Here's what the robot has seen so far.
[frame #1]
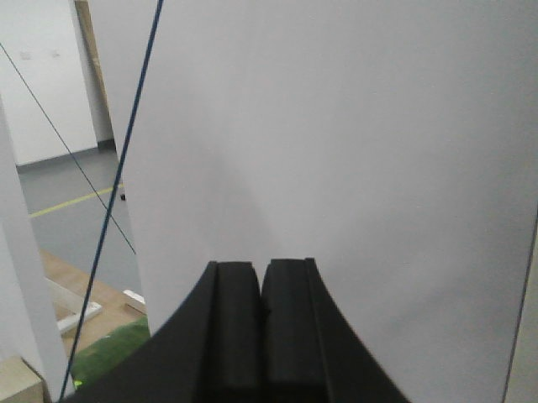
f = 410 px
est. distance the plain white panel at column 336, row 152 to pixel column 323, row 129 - 3 centimeters
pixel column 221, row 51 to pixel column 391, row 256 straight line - 32 centimeters
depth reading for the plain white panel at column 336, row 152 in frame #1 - 47 centimeters
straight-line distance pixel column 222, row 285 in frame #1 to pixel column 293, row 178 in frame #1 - 42 centimeters
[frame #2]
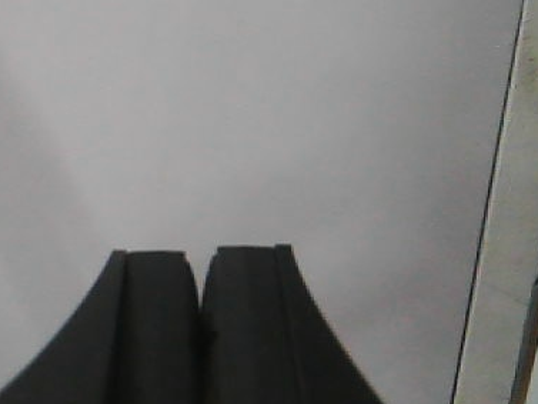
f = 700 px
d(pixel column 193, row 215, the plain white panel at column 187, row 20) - 14 centimeters
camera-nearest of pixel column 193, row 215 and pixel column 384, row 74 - Pixel column 384, row 74
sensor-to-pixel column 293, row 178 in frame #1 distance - 52 centimeters
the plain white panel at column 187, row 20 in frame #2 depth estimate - 45 centimeters
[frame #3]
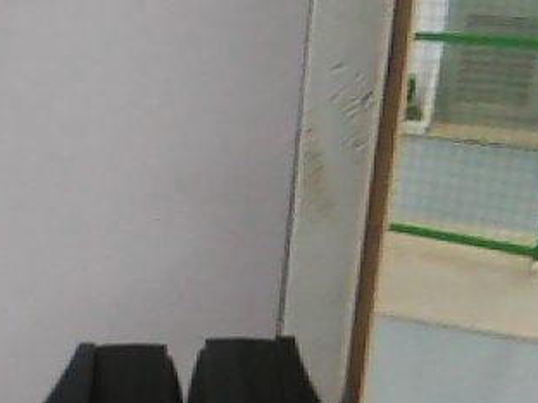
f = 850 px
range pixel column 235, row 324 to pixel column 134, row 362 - 33 centimeters
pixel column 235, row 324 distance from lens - 44 centimeters
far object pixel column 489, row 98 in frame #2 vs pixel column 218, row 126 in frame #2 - Pixel column 218, row 126 in frame #2
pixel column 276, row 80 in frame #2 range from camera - 45 centimeters
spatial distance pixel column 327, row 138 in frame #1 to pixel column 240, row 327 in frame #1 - 40 centimeters
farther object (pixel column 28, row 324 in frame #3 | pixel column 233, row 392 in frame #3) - Pixel column 28, row 324 in frame #3
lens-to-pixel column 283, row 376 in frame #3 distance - 11 centimeters
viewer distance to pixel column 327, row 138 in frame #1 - 47 centimeters
